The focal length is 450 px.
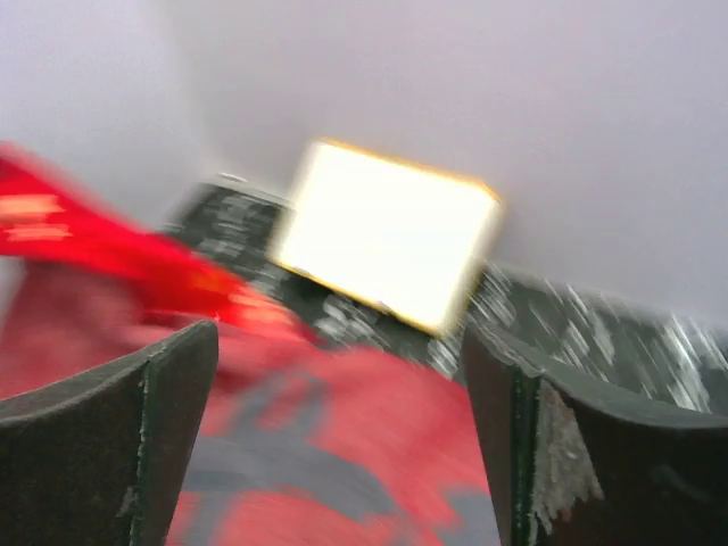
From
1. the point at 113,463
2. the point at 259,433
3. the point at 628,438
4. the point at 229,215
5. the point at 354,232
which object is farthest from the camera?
the point at 229,215

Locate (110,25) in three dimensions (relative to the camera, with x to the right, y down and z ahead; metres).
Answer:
(-0.359, -0.355, 0.625)

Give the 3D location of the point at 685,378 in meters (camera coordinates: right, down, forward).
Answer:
(0.413, 0.130, 0.570)

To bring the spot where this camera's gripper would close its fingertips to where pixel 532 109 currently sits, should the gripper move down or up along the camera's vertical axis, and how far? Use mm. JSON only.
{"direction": "up", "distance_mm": 210}

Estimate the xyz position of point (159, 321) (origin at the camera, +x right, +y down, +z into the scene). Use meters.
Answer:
(-0.133, 0.029, 0.290)

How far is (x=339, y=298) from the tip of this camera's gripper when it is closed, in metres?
0.547

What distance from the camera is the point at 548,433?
8.6cm

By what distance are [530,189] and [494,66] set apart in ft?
0.542

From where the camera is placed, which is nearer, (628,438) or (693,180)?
(628,438)

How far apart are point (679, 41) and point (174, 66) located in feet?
2.287

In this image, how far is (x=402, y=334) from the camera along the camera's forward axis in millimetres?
646

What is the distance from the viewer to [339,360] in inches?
13.76

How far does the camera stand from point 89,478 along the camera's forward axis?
76mm

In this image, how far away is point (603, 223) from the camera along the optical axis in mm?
564

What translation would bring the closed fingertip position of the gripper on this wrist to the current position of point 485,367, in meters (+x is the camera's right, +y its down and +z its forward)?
(0.042, 0.009, -0.025)

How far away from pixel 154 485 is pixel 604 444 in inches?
3.66

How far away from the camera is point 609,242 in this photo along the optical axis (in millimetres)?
579

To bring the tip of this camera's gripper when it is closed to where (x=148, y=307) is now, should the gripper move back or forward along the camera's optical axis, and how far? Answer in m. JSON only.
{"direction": "forward", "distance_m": 0.138}

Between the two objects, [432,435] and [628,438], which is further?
[432,435]

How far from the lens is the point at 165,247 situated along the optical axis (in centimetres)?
29.5

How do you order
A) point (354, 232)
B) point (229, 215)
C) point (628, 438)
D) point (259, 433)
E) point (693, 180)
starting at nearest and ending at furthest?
1. point (628, 438)
2. point (259, 433)
3. point (693, 180)
4. point (354, 232)
5. point (229, 215)

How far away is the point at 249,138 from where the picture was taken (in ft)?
2.635

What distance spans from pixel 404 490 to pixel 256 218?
25.00 inches

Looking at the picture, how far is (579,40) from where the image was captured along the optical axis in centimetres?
44.2

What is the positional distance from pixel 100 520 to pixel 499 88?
0.547 meters

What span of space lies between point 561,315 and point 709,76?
13.30 inches

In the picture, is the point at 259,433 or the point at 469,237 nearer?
the point at 259,433
